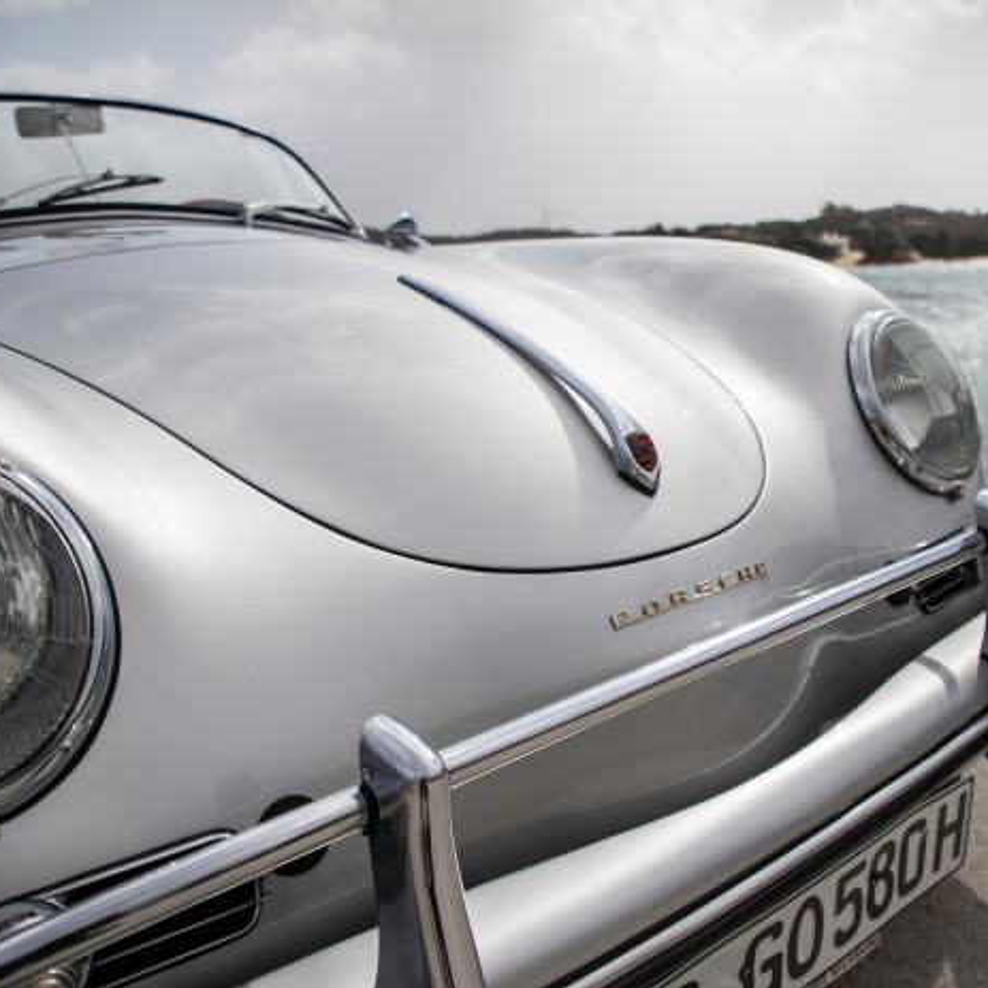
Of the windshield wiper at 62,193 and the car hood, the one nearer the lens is the car hood.
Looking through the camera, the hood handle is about 5 feet away.
